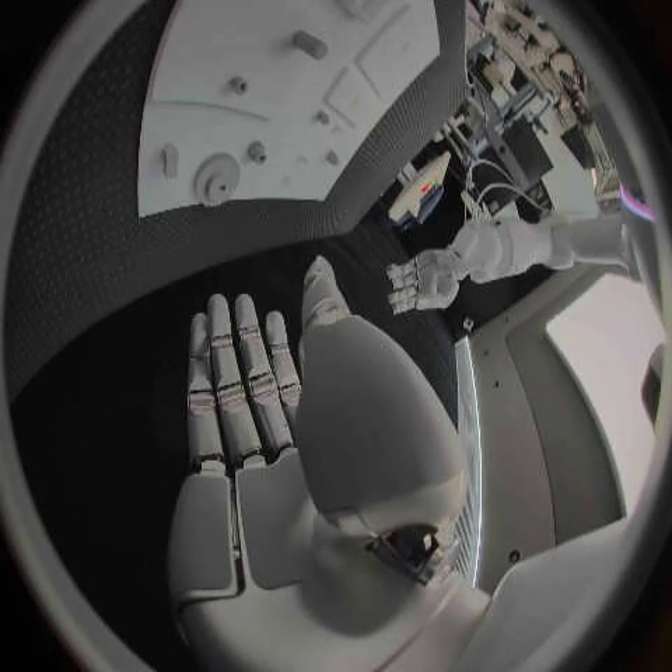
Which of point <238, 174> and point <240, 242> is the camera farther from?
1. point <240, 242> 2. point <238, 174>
1
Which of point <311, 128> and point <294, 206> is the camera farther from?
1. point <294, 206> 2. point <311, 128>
1
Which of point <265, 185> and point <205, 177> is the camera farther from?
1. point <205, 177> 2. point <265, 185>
2
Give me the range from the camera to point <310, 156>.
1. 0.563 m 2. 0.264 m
2
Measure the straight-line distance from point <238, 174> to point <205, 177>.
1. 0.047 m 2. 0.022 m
1
